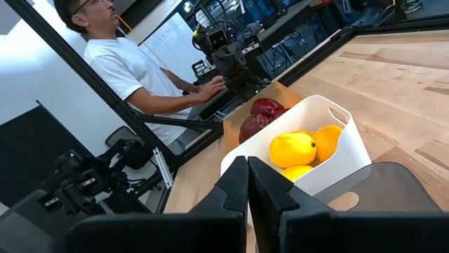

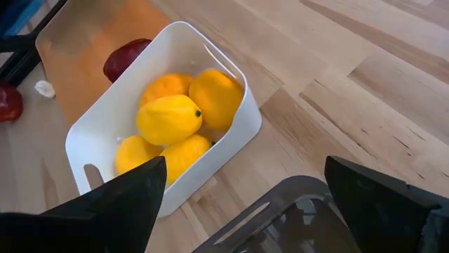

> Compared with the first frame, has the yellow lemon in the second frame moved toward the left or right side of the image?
Left
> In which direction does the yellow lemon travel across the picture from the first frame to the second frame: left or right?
Left
